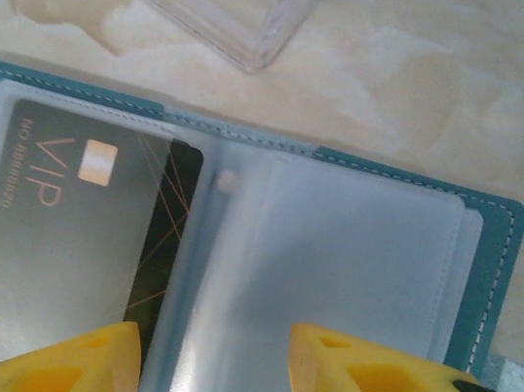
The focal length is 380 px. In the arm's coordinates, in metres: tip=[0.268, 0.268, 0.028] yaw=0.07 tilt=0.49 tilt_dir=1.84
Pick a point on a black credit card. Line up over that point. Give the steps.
Black credit card: pixel (92, 194)
Spot straight below the gripper: (218, 330)
Offset right in the picture ≈ -0.034 m
Offset up in the picture ≈ 0.036 m
Picture right, in the arm's axes = (cos(yaw), sin(yaw)) = (cos(0.07), sin(0.07)) = (0.998, 0.070)
Picture up, in the arm's axes = (-sin(yaw), cos(yaw)) = (-0.070, 0.998)
Move = offset right × picture right + offset up × picture up = -0.034 × (0.998, 0.070) + 0.036 × (-0.070, 0.998) = (-0.036, 0.034) m
Target = tip + move = (0.268, 0.268) + (-0.036, 0.034) = (0.232, 0.302) m
Length of the move = √((-0.036)² + 0.034²) = 0.050 m
Lined up already (within 0.02 m)? 0.050 ≥ 0.02, so no
